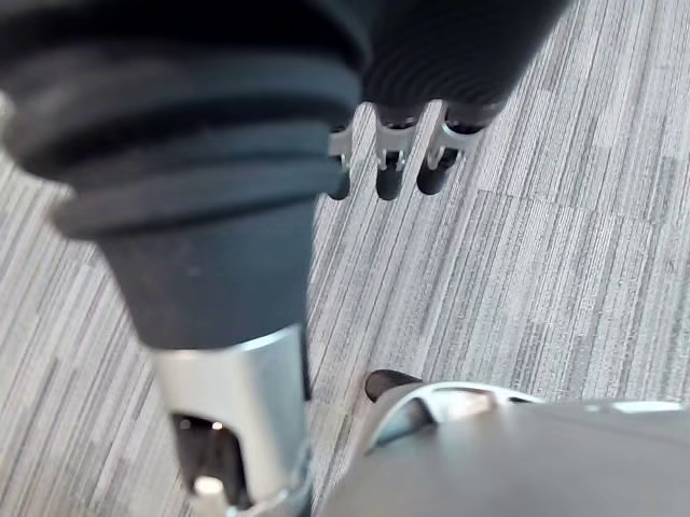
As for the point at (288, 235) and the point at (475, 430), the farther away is the point at (475, 430).
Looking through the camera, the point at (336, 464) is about 0.561m away.
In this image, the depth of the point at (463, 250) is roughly 0.598m.
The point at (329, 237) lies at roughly 0.683m from the camera.
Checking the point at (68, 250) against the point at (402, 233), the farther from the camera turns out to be the point at (68, 250).
